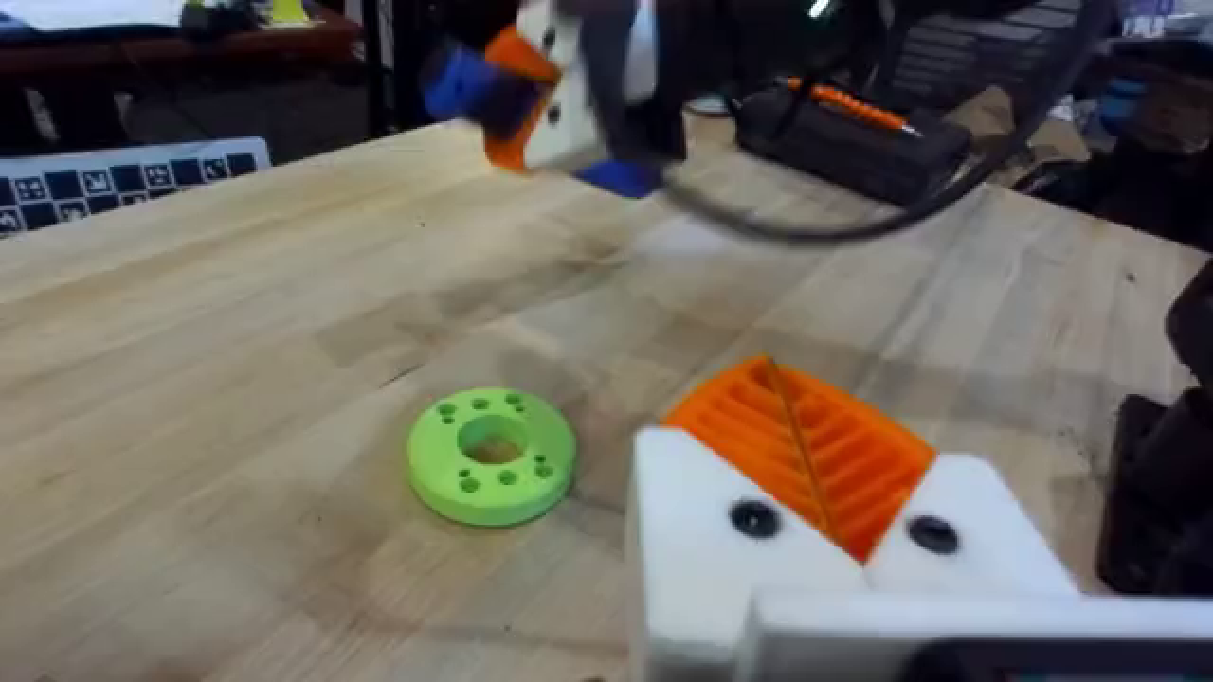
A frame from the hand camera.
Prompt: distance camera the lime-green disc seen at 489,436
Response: Close to 38.9 cm.

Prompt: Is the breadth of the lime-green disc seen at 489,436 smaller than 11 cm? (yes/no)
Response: yes

